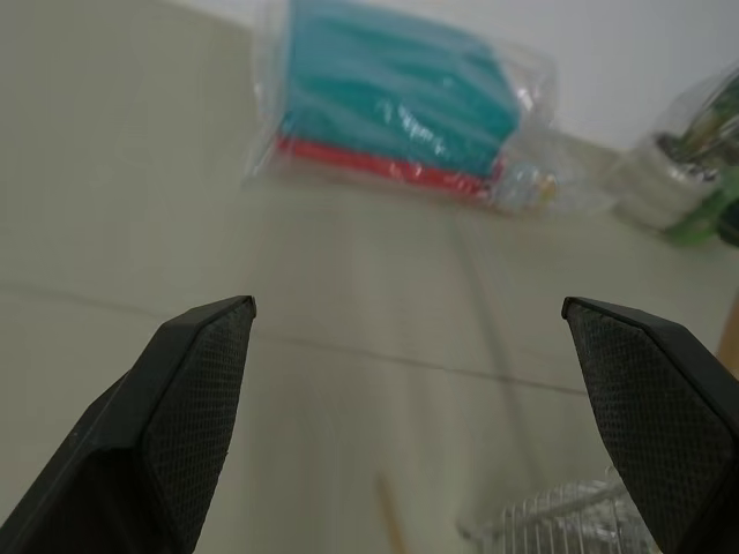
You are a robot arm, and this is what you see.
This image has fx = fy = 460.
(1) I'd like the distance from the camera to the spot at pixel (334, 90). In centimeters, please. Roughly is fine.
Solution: 39cm
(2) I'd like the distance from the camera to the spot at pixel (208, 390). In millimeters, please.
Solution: 74mm
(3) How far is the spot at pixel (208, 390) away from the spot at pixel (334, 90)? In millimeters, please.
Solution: 359mm
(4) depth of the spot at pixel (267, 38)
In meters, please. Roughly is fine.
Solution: 0.47m
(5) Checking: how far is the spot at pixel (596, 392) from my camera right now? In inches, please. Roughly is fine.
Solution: 4in
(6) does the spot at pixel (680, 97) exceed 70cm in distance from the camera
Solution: nope
